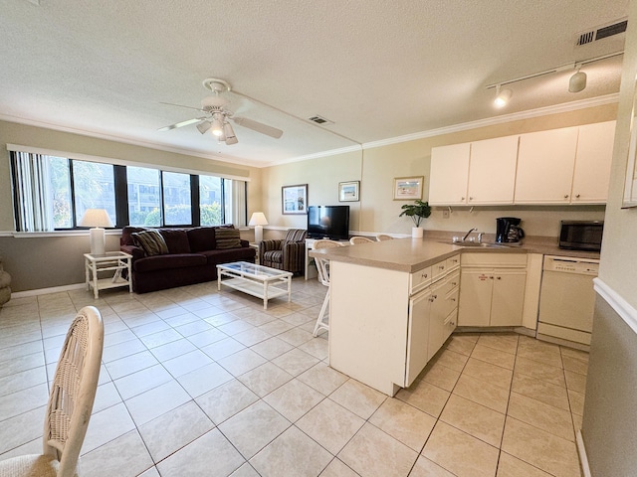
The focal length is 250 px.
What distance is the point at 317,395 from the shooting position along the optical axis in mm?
1732

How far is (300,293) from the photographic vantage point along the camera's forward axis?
12.9 ft

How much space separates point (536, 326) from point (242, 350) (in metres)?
2.93

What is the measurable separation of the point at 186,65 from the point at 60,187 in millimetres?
3364

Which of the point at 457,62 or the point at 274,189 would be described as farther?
the point at 274,189

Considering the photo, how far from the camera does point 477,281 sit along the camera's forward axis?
2.62 metres

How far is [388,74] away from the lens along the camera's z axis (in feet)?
7.36

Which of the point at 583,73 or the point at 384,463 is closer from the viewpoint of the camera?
the point at 384,463

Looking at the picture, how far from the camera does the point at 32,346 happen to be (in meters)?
2.26

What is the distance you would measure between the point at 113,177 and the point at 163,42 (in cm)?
339

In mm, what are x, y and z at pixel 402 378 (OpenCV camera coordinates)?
(554, 922, 1673)

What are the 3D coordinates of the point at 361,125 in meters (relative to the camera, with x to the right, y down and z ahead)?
(0.61, -1.58, 3.55)

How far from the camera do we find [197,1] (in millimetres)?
1511

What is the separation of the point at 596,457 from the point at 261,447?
1540 mm

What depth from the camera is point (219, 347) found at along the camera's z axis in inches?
91.4

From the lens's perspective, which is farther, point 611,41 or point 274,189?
point 274,189

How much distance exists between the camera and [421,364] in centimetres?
184

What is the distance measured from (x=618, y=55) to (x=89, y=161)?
6282 millimetres

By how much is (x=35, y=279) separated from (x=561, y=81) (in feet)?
22.1

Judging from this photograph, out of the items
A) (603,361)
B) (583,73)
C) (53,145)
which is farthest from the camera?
(53,145)

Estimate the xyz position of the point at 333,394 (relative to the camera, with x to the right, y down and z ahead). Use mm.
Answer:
(106, 1072, 1746)

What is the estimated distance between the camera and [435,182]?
10.9 ft

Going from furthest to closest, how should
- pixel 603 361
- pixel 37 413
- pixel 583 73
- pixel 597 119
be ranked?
pixel 597 119 → pixel 583 73 → pixel 37 413 → pixel 603 361
